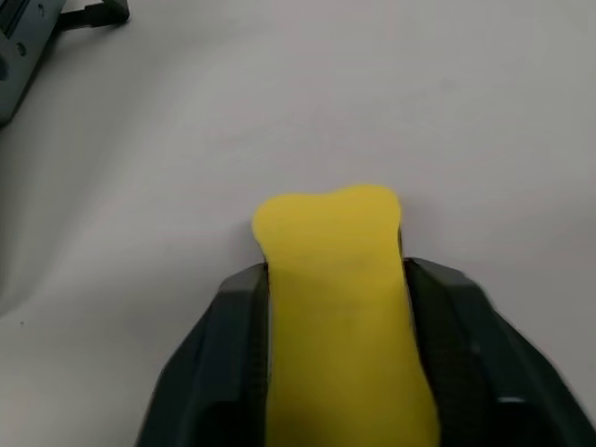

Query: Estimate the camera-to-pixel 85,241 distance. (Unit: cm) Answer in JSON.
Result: {"result_cm": 14}
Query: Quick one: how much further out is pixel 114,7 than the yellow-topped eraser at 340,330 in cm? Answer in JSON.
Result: {"result_cm": 11}
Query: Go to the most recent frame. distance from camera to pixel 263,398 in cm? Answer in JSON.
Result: {"result_cm": 8}
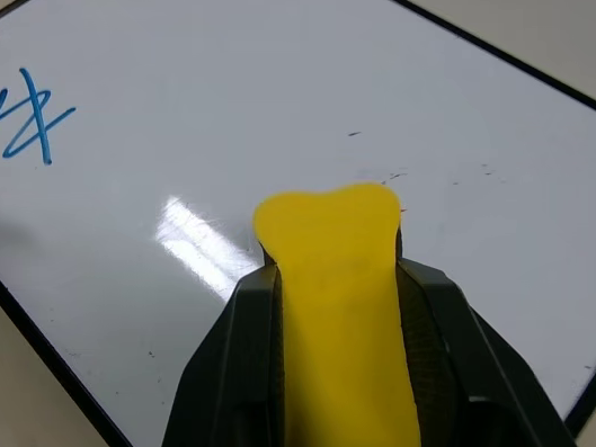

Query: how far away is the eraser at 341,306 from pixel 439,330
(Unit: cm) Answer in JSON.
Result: {"result_cm": 3}
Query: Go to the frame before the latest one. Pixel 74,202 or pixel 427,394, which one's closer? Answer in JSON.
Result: {"result": "pixel 427,394"}
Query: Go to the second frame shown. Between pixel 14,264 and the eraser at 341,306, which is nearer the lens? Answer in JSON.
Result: {"result": "eraser at 341,306"}
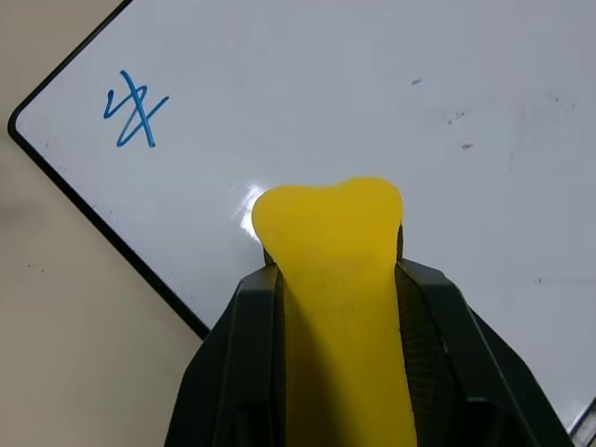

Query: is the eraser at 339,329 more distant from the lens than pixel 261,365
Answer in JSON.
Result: {"result": true}
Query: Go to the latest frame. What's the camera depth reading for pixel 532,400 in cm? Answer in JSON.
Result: {"result_cm": 6}
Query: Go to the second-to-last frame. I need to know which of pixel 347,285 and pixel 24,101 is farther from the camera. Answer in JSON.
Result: {"result": "pixel 24,101"}
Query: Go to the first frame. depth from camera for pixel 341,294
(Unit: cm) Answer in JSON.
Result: {"result_cm": 10}
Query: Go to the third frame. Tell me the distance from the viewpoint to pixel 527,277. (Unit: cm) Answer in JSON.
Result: {"result_cm": 14}
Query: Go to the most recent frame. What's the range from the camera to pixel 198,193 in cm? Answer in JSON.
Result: {"result_cm": 19}
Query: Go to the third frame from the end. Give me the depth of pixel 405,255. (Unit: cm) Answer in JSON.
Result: {"result_cm": 12}
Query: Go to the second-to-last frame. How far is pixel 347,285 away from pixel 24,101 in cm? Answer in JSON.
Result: {"result_cm": 17}
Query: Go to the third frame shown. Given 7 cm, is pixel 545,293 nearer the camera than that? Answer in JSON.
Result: {"result": false}
